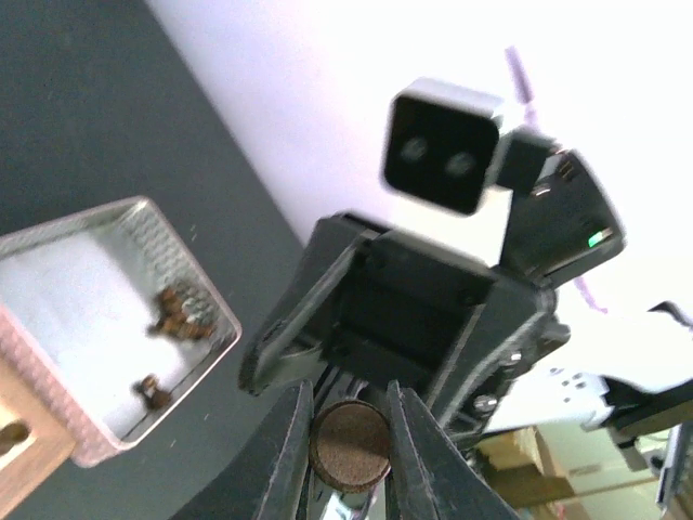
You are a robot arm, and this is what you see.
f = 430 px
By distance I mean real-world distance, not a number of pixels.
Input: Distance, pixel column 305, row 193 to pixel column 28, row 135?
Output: 422 millimetres
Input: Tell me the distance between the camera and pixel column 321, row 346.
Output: 180 millimetres
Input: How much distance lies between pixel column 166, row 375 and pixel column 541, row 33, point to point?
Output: 640 millimetres
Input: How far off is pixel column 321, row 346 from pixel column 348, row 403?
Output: 99 millimetres
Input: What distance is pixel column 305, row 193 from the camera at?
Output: 751 millimetres
